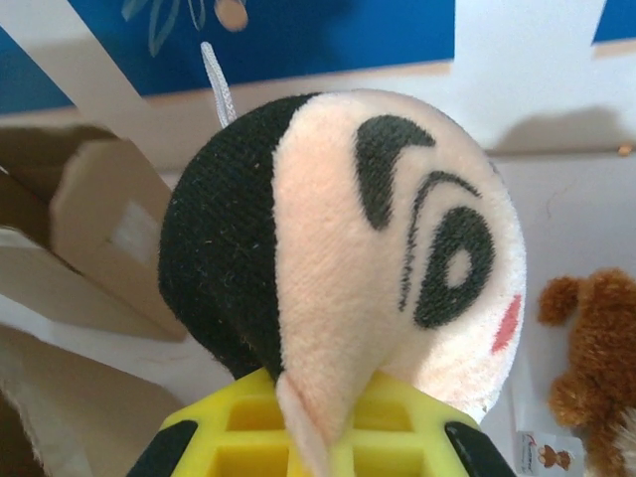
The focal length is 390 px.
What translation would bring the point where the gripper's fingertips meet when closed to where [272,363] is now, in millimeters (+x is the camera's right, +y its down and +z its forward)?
(-9, -13, -29)

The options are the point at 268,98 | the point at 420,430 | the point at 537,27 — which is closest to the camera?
the point at 420,430

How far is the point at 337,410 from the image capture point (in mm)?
63

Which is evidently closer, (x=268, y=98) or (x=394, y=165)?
(x=394, y=165)

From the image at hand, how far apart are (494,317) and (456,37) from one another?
1.263ft

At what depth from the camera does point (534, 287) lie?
38.8 cm

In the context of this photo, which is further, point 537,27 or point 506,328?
point 537,27

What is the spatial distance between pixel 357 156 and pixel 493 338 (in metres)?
0.054

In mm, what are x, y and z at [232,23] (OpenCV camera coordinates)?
(-92, -234, 422)

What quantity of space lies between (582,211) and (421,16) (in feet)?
0.873

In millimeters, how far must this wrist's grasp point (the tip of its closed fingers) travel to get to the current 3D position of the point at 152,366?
427

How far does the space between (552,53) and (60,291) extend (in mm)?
545

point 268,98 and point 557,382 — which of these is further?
point 268,98

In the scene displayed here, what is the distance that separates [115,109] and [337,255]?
0.621m

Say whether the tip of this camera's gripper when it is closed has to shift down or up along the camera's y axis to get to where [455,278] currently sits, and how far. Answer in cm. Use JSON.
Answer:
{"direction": "up", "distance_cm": 2.5}

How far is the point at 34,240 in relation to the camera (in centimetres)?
29.0

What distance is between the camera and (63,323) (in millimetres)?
529

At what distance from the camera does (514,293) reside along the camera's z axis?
9.0 centimetres

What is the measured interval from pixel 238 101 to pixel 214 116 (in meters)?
0.053

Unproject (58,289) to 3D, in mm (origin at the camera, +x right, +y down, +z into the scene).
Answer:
(-254, 50, 381)

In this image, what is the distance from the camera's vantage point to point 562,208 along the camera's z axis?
0.425 m

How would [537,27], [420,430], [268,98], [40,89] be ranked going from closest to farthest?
1. [420,430]
2. [537,27]
3. [268,98]
4. [40,89]

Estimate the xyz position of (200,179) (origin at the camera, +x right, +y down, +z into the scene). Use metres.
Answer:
(-0.023, -0.012, 0.077)

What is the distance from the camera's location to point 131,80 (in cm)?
52.1

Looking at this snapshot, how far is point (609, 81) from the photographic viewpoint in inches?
15.62

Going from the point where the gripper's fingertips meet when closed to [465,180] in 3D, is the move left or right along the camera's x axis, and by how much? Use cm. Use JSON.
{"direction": "right", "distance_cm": 3.0}

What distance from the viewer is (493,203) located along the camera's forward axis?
3.34 inches
